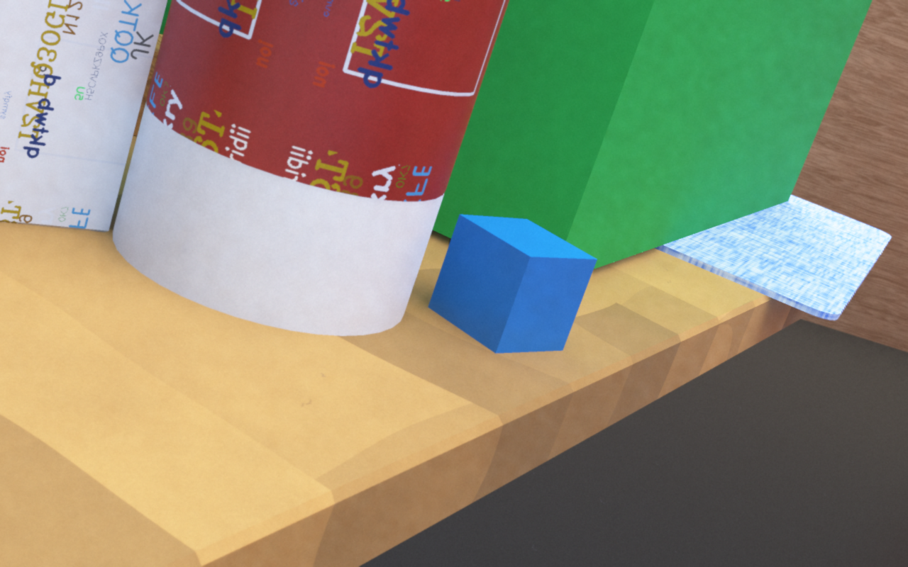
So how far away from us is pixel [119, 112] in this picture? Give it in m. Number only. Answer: 0.352
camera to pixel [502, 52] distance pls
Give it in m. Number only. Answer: 0.449
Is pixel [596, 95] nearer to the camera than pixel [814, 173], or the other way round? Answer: pixel [596, 95]
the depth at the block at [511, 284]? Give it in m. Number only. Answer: 0.372
